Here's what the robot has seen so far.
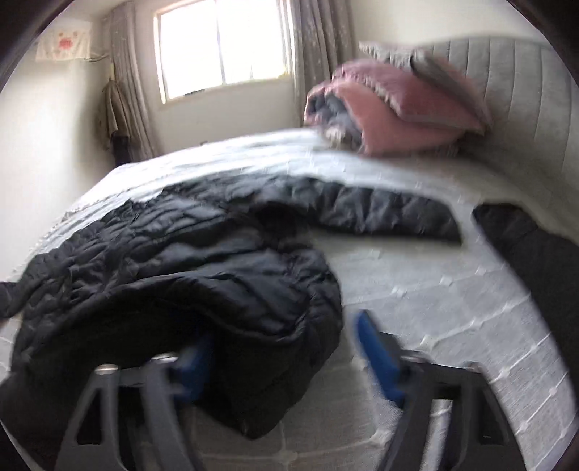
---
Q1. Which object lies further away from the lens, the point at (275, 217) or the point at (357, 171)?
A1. point at (357, 171)

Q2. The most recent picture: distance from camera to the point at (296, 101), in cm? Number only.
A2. 174.2

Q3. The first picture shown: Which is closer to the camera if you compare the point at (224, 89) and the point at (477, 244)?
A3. point at (477, 244)

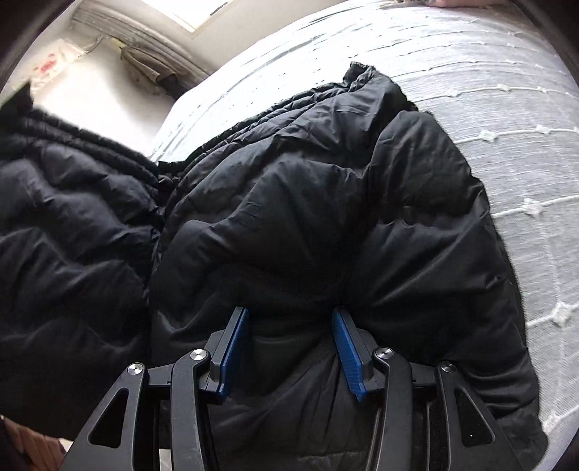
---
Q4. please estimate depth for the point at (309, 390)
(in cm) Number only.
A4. 8.6

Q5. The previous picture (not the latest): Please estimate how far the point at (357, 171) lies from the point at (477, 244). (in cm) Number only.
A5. 35.0

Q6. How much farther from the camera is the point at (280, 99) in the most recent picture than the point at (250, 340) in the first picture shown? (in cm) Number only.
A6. 12.3

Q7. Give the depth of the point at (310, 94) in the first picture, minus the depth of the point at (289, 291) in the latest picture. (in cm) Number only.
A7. 70.4

